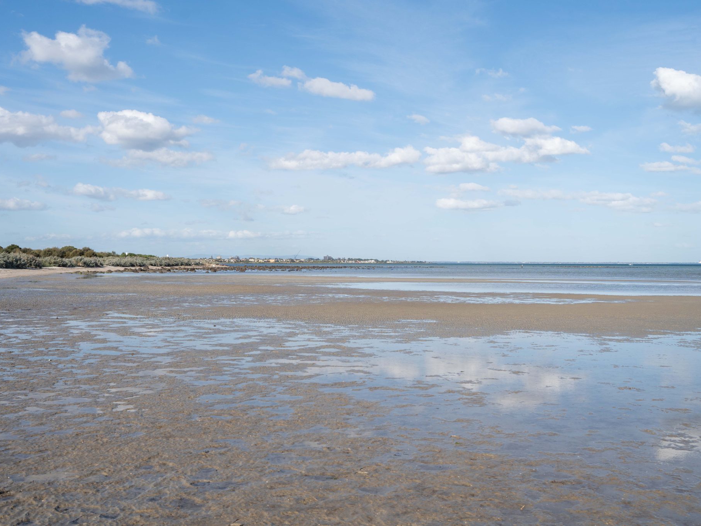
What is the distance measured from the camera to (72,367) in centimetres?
973

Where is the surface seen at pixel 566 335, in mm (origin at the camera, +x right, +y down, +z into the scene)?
(5581, 1870, 14820)

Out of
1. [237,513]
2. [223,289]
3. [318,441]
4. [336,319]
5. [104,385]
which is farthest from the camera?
[223,289]

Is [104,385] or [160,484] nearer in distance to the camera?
[160,484]

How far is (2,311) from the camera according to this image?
1886 centimetres

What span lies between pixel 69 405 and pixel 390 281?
46.4 metres

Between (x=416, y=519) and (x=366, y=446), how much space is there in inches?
62.8

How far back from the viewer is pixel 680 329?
53.4 feet

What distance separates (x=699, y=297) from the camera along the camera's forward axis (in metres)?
30.7

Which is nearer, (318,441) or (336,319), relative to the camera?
(318,441)

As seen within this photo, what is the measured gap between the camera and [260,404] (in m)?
7.46

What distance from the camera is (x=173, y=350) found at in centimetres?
1173

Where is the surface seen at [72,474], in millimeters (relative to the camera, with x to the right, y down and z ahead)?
(-2438, 1851, 4934)

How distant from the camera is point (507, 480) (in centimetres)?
500

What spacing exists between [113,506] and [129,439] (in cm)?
164

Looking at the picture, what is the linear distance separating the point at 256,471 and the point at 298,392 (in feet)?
10.1

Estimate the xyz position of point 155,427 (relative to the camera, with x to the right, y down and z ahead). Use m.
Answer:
(-2.20, 1.86, 6.38)

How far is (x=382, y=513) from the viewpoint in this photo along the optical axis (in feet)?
14.3

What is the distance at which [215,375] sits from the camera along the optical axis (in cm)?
925

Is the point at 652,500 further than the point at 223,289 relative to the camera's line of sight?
No

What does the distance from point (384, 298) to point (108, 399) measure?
69.8ft

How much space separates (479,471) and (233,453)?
2336mm

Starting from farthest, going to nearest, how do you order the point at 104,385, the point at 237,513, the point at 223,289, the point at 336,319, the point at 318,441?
the point at 223,289, the point at 336,319, the point at 104,385, the point at 318,441, the point at 237,513
